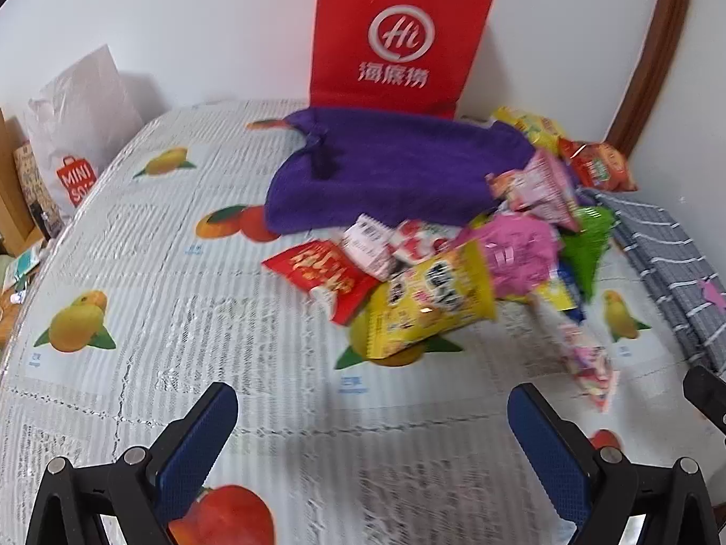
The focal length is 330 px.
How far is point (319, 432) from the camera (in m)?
0.169
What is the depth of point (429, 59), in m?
0.362
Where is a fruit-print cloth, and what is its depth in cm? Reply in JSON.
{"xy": [398, 485], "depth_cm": 15.6}
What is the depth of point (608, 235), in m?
0.231
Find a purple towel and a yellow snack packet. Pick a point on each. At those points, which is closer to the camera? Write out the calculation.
Purple towel: at (386, 167), depth ≈ 35.7 cm
Yellow snack packet: at (445, 294), depth ≈ 19.1 cm
Depths: 19.1 < 35.7
Closer: yellow snack packet
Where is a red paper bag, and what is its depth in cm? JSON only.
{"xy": [398, 25], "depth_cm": 31.5}
